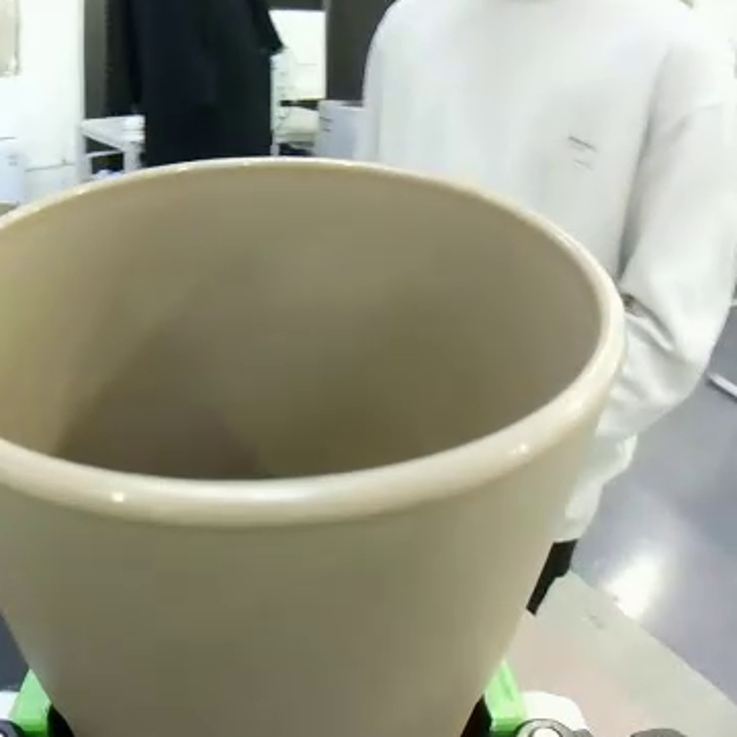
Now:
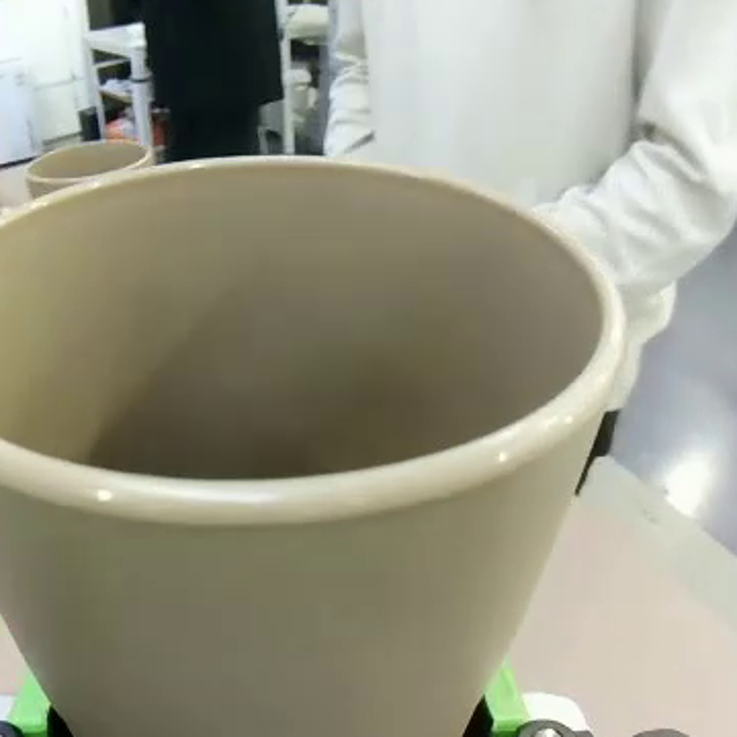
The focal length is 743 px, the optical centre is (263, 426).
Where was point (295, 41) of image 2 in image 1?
[283, 145]
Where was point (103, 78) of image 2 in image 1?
[94, 168]
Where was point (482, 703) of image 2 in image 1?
on the gripper
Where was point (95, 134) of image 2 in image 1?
hidden
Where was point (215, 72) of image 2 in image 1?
hidden
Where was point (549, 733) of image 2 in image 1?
on the gripper
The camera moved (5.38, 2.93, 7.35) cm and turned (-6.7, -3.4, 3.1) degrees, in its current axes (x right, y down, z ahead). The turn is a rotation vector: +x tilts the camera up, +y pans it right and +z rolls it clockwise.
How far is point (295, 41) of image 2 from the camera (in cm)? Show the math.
Match in image 1: (283, 145)
Lens distortion: too large to triangulate
Estimated depth ≈ 304.3 cm
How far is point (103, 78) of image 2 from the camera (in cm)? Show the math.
Match in image 1: (94, 168)
Lens distortion: too large to triangulate
Estimated depth ≈ 314.7 cm
